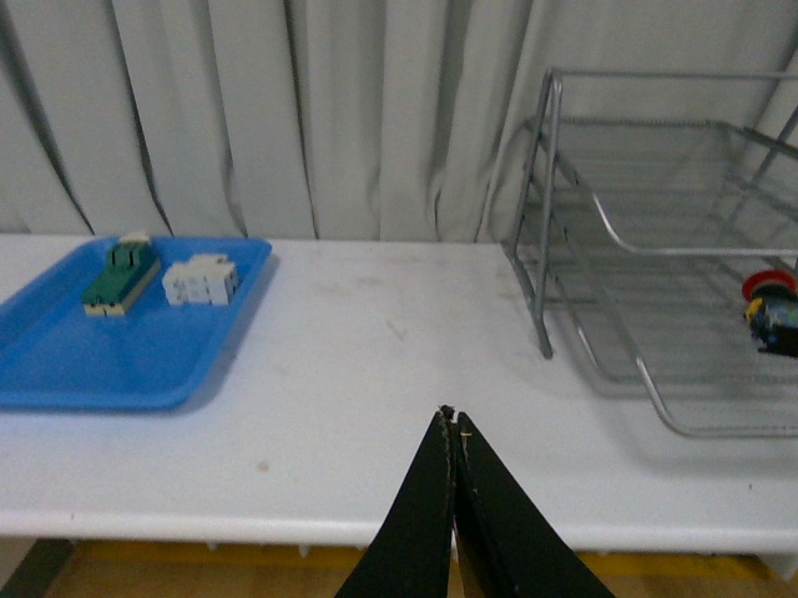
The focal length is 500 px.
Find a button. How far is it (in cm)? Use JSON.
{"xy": [773, 313], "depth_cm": 37.7}
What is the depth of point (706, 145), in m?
0.644
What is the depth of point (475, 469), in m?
0.080
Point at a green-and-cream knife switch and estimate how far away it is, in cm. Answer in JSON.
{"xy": [120, 273], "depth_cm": 60.6}
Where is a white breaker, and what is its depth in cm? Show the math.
Position in the image: (201, 280)
Opposite edges: (162, 279), (238, 279)
Apparent size = 238 - 162 = 76 px
Real size ≈ 8.7 cm
Distance = focal length · real size / apparent size = 500 · 8.7 / 76 = 57.2 cm
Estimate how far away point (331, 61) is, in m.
0.586
